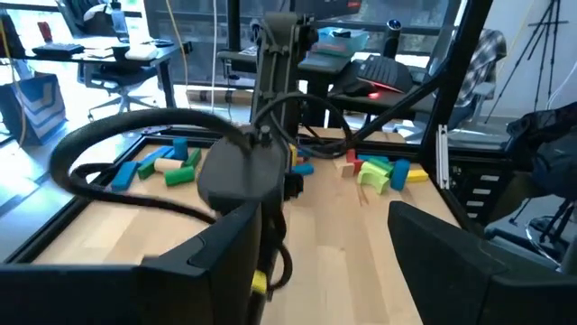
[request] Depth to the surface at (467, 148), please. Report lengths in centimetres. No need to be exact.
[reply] 77 cm
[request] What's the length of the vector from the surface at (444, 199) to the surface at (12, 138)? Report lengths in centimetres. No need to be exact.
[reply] 315 cm
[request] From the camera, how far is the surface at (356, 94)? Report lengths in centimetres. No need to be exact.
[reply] 96 cm
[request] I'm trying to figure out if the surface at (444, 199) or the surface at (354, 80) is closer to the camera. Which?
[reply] The surface at (444, 199)
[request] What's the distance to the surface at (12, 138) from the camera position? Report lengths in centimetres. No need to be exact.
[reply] 236 cm
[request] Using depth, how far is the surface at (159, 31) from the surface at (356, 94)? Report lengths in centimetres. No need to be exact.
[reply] 293 cm
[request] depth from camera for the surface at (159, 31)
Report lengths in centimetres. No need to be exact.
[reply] 309 cm
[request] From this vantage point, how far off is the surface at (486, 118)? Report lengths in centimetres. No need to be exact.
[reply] 319 cm
